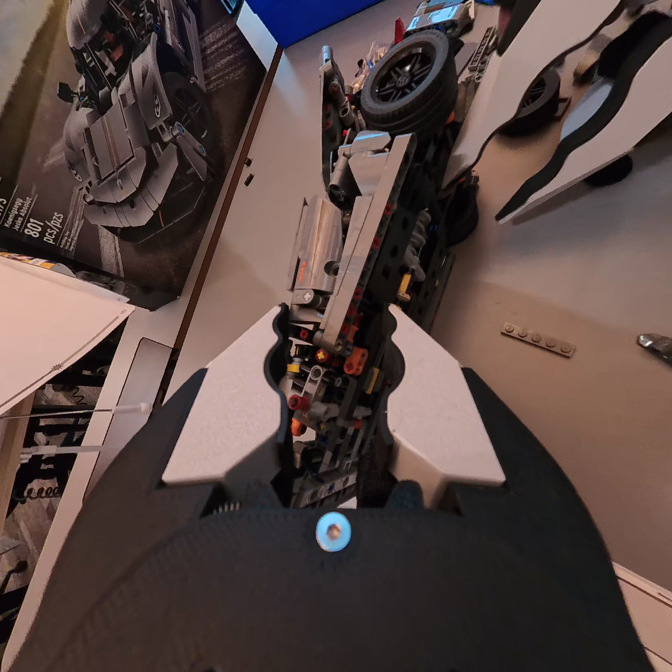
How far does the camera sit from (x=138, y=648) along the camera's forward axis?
3.8 centimetres

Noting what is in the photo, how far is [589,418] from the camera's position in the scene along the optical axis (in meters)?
0.163

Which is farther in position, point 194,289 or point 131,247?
point 194,289

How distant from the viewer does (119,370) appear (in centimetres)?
45.0

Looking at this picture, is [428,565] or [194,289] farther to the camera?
[194,289]

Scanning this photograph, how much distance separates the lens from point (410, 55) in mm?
132

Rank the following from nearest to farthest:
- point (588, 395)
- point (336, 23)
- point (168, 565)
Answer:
point (168, 565) < point (588, 395) < point (336, 23)

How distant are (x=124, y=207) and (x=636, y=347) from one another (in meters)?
0.482

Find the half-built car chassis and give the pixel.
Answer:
[378,254]

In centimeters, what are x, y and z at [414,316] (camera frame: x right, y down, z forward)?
(5.4, -1.3, 19.4)

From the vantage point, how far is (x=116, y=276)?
34.5 centimetres

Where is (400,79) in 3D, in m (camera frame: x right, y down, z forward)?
(0.031, -0.122, 0.134)

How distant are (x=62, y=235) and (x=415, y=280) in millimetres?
364

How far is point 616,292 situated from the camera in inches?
6.72

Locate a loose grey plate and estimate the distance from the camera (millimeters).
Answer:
(538, 340), 181 millimeters

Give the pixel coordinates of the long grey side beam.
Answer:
[367,232]

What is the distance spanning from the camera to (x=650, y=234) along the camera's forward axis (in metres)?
0.169

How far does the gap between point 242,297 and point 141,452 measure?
0.294m

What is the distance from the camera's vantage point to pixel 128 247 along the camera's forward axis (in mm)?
346

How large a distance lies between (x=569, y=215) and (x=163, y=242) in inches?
17.04

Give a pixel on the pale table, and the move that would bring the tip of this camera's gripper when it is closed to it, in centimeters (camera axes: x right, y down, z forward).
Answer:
(545, 272), offset (14.2, -2.7, 4.0)
